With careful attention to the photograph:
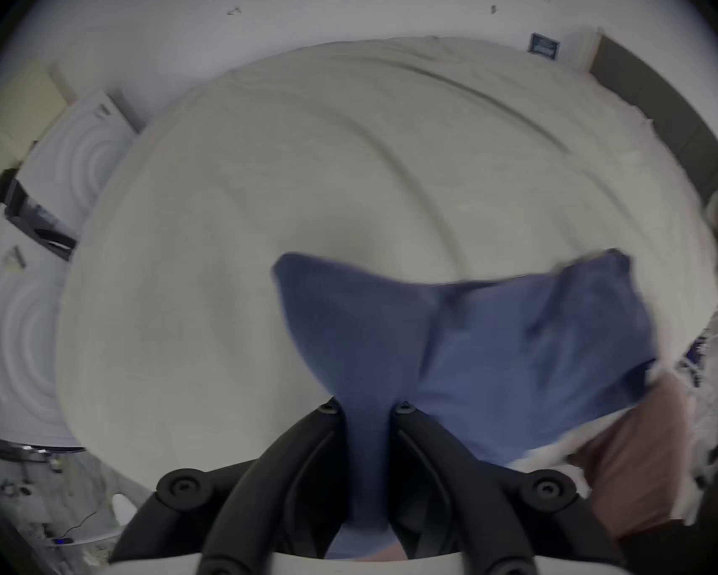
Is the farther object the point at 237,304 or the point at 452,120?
the point at 452,120

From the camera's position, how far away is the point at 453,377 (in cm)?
16.5

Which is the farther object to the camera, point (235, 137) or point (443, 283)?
point (235, 137)

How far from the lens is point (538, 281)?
0.192 meters

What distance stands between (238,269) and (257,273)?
0.025m

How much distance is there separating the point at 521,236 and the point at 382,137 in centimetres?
21.0

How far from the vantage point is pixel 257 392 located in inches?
7.51

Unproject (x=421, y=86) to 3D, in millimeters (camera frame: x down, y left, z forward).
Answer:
(-361, -109, 320)

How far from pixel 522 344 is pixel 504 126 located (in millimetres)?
328

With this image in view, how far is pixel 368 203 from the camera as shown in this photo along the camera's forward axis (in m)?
0.241

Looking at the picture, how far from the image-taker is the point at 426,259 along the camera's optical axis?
8.48 inches

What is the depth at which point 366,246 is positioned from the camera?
0.738 ft

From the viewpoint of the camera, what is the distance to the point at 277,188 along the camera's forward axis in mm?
261

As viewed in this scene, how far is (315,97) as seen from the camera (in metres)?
0.334

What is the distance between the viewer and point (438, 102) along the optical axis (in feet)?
0.978

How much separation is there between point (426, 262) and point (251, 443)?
0.774 feet

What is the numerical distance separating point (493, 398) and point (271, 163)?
36.0 centimetres

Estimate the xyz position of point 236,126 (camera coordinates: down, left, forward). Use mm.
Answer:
(-292, 224, 334)

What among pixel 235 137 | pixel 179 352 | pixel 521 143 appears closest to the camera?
pixel 179 352

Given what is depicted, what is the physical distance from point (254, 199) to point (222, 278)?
104mm

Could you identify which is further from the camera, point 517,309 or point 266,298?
point 266,298

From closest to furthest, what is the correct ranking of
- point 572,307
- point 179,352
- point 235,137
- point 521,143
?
point 572,307 < point 179,352 < point 521,143 < point 235,137

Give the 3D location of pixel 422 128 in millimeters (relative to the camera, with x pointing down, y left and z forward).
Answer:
(-220, -86, 277)
